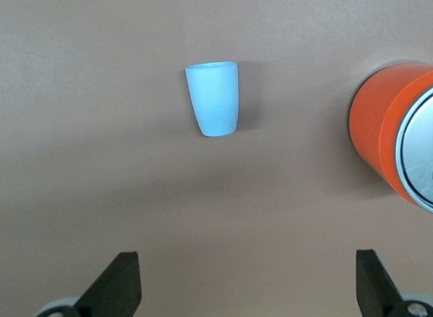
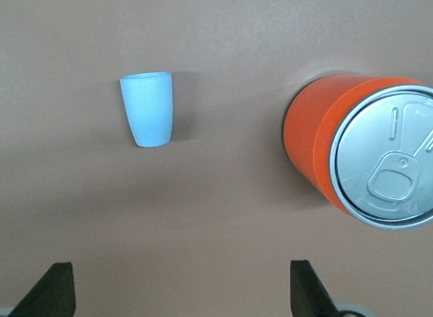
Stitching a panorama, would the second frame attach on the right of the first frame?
yes
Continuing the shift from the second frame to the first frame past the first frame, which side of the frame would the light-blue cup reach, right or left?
right
